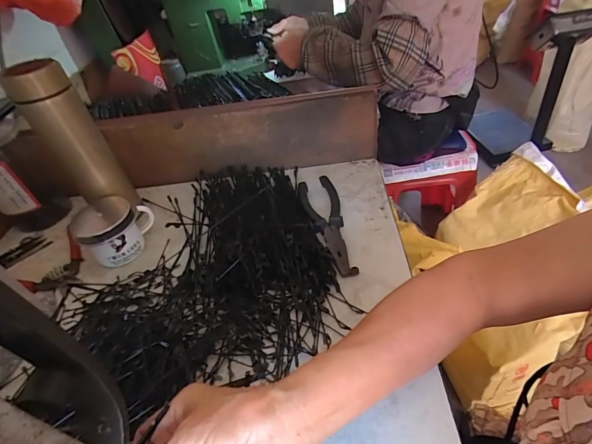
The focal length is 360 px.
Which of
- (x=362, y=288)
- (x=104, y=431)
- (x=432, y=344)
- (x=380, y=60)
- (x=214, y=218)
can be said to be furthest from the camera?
(x=380, y=60)

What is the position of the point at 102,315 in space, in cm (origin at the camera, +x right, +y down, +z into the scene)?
(-21.8, 10.7, 42.5)

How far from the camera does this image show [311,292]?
0.401 meters

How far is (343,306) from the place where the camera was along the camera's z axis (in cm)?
38.1

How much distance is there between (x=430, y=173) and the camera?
3.230 feet

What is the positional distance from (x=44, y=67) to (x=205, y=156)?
221 mm

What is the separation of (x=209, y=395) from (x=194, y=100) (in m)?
0.678

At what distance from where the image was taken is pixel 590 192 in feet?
2.861

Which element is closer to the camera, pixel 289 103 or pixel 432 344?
pixel 432 344

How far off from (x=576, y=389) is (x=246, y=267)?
0.318m

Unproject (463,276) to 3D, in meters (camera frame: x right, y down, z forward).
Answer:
(0.146, 0.048, 0.297)

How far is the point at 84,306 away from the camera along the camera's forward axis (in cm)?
44.4

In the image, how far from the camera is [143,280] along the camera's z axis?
0.460m

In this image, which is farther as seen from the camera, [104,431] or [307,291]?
[307,291]

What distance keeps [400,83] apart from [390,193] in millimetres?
382

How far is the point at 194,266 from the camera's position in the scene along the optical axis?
0.453 m

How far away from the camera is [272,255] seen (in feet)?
1.413

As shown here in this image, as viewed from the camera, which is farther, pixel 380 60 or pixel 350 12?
pixel 350 12

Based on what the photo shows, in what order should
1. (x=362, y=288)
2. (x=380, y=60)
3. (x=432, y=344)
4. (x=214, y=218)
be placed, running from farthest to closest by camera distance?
(x=380, y=60) > (x=214, y=218) > (x=362, y=288) > (x=432, y=344)

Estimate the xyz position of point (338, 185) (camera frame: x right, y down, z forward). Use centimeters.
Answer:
(6.7, -5.6, 54.0)

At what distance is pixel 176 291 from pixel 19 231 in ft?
1.065

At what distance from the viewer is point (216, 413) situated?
0.228 m

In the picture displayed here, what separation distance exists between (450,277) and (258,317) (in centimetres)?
20.2
